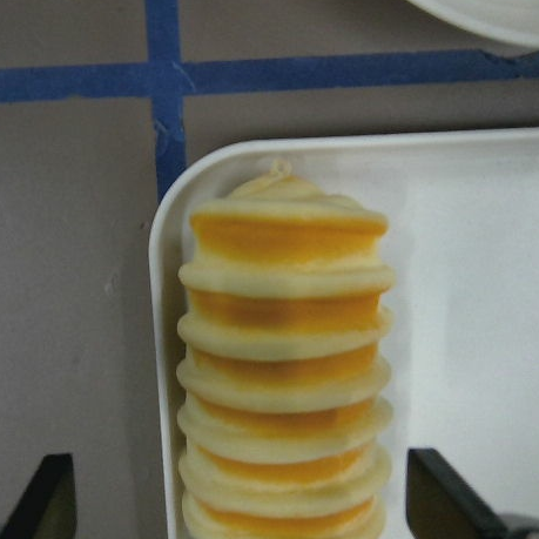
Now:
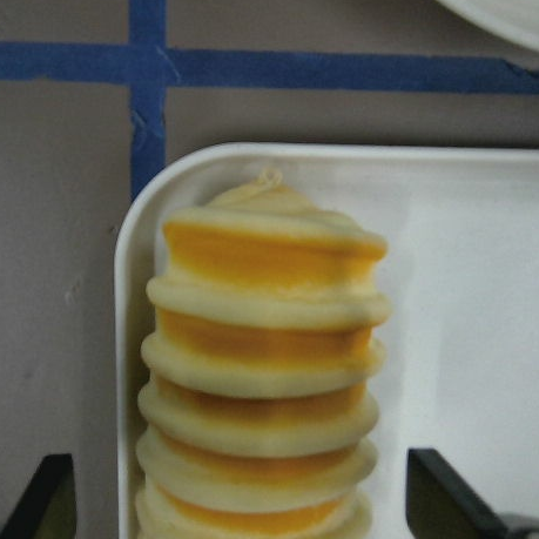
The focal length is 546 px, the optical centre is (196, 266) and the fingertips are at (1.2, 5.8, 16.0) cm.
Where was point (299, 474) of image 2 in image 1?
[324, 427]
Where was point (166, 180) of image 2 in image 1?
[189, 178]
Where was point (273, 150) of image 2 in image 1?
[281, 146]
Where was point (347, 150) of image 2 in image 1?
[347, 141]
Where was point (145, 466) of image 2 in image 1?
[186, 432]
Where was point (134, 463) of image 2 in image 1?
[176, 431]
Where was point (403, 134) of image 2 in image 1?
[396, 123]
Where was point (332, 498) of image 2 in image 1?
[355, 448]
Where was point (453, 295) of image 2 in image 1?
[452, 264]
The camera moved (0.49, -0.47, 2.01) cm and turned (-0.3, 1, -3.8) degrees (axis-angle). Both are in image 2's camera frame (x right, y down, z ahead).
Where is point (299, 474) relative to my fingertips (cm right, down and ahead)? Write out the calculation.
In image 1: (324, 427)
Lens distortion: small
With the camera's turn undone = (324, 427) rotated by (0.3, -1, 3.8) degrees = (303, 431)
Disparity in y = 431 - 474 = -43 px
Pixels from centre = 431 - 266 = 165 px
Depth = (focal length · move down - pixels from centre · move ahead) / disparity = (546 · (-0.47) - 165 · 2.01) / (-43) = (-256.62 - 331.65) / (-43) = -588.27 / (-43) = 13.7 cm
Right of the camera = (x - centre x) · depth / focal length = (299 - 196) · 13.7 / 546 = 2.6 cm
Down from the camera = (y - centre y) · depth / focal length = (474 - 266) · 13.7 / 546 = 5.2 cm
From the fingertips = (right, down, depth) - fingertips = (2.6, 5.2, 13.7) - (1.2, 5.8, 16.0) = (1.4, -0.6, -2.3) cm
Would closing now pinch that exact spot? yes
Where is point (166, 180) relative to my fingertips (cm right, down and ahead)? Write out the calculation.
In image 1: (189, 178)
Lens distortion: small
With the camera's turn undone = (189, 178) rotated by (0.3, -1, 3.8) degrees = (185, 174)
Disparity in x = 185 - 166 = 19 px
Pixels from centre = 185 - 196 = -11 px
Depth = (focal length · move right - pixels from centre · move ahead) / disparity = (546 · 0.49 - (-11) · 2.01) / 19 = (267.54 - (-22.11)) / 19 = 289.65 / 19 = 15.2 cm
Right of the camera = (x - centre x) · depth / focal length = (166 - 196) · 15.2 / 546 = -0.8 cm
Down from the camera = (y - centre y) · depth / focal length = (180 - 266) · 15.2 / 546 = -2.4 cm
From the fingertips = (right, down, depth) - fingertips = (-0.8, -2.4, 15.2) - (1.2, 5.8, 16.0) = (-2.0, -8.2, -0.8) cm
Would closing now pinch that exact spot? no
